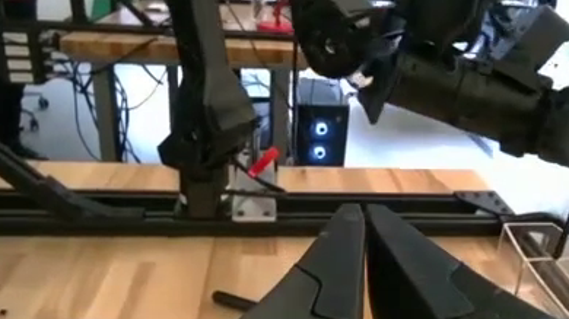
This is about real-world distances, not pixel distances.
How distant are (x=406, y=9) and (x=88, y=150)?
2.41 metres

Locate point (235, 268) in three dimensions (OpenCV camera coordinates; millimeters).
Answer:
(-49, 113, 502)

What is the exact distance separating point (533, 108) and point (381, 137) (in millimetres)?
2653

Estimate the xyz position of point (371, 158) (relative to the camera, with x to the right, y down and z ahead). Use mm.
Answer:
(493, -9, 2641)

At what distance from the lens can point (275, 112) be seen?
1702 mm

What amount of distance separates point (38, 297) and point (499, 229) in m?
0.50

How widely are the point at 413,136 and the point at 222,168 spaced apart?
2616mm

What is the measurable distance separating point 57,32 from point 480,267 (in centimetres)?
150.0

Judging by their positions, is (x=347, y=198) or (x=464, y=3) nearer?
(x=464, y=3)

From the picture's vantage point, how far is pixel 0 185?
0.62 metres

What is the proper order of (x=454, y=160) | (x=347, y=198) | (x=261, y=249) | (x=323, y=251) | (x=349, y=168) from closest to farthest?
(x=323, y=251)
(x=261, y=249)
(x=347, y=198)
(x=349, y=168)
(x=454, y=160)

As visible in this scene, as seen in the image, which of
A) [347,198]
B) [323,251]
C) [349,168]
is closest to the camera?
[323,251]

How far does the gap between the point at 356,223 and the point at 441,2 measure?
284mm

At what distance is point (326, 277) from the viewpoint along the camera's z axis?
0.07m

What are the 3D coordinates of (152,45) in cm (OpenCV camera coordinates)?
(-39.6, -34.6, 147.6)

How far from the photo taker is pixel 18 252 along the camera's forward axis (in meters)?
0.52

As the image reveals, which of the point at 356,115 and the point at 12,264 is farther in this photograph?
the point at 356,115

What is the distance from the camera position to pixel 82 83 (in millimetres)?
1719

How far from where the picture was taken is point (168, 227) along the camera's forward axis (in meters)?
0.55

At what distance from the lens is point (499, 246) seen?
540mm

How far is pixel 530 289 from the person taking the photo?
0.46m

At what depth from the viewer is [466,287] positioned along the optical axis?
2.58 inches
